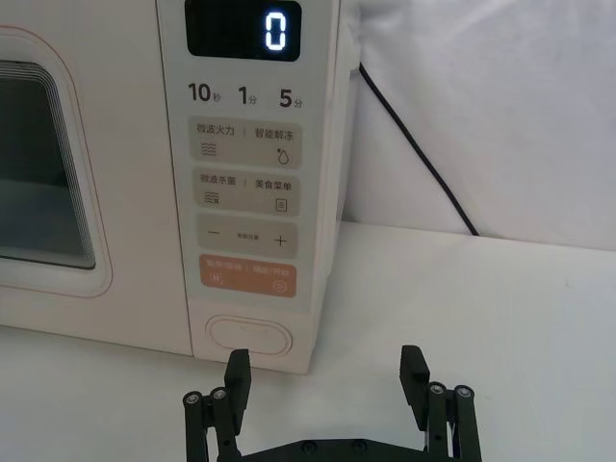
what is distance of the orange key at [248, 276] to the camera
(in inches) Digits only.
8.7
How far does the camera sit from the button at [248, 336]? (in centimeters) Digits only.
24.1
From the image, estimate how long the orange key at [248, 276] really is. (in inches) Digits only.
2.2
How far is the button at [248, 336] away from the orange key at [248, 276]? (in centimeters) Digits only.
4.6
